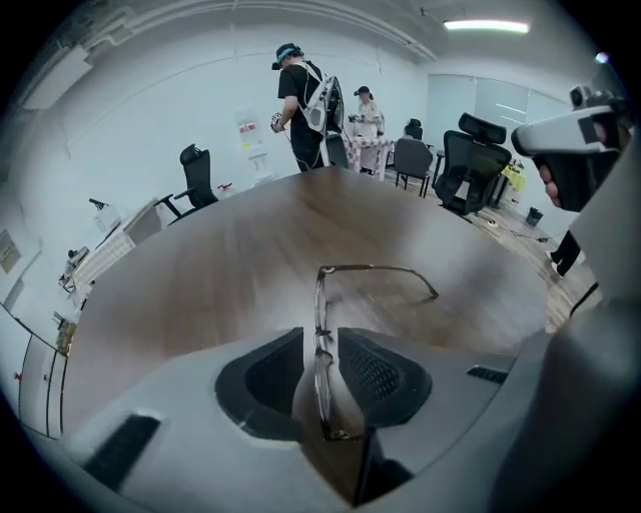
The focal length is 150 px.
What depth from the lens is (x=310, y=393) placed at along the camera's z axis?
113 millimetres

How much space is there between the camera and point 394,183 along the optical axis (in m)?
2.259

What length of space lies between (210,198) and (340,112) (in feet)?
4.618

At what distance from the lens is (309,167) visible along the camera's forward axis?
1.179 meters

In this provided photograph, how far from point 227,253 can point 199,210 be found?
355 millimetres

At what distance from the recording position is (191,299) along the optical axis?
19.7 centimetres

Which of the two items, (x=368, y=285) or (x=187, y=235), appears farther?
(x=187, y=235)

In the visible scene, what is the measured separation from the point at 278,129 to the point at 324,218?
4.115 feet

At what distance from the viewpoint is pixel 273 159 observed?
6.093ft

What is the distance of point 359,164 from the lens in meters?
1.673

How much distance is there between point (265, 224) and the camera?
1.051 feet

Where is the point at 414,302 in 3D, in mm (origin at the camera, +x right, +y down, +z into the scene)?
(118, 61, 168)

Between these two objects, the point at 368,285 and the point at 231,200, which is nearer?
the point at 368,285

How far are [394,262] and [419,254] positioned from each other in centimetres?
4.9

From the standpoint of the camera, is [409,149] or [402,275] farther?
[409,149]

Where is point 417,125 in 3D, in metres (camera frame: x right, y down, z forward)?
(2.213, -2.916, 2.475)

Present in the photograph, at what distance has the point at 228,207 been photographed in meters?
0.420
